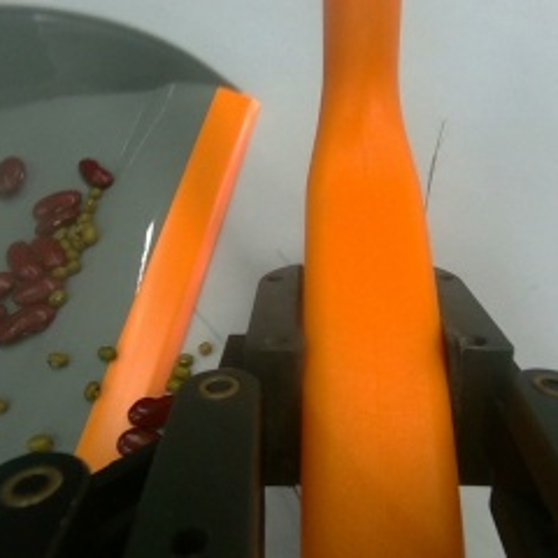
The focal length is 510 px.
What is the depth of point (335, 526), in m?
0.07
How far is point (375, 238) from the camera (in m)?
0.09
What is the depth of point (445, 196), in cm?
18.0
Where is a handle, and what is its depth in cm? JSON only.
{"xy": [373, 289], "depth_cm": 8.7}
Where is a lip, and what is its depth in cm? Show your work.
Position in the image: (180, 245)
Edges: (145, 273), (199, 294)
Size in pixels = √((199 − 145)² + (294 − 273)²) = 58 px
Physical size ≈ 1.8 cm
Depth = focal length × physical size ÷ size in pixels = 510 × 1.8 ÷ 58 = 15.8 cm
